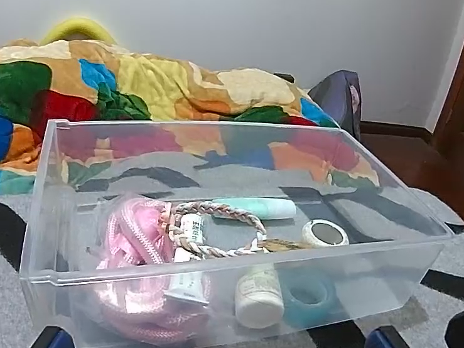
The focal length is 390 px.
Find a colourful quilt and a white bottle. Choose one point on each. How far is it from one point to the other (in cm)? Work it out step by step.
Colourful quilt: pixel (120, 88), depth: about 78.3 cm
White bottle: pixel (257, 296), depth: about 19.5 cm
Offset across the image: about 40.8 cm
Depth offset = 78.3 - 19.5 = 58.8 cm
Straight-line distance = sqrt(offset across the image^2 + depth offset^2) = sqrt(40.8^2 + 58.8^2) = 71.6 cm
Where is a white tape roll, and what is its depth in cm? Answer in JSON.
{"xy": [324, 233], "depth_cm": 28.4}
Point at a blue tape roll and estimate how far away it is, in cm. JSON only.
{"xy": [310, 299], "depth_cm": 21.3}
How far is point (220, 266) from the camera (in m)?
0.170
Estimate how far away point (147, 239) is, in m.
0.245
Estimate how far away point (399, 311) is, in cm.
26.1
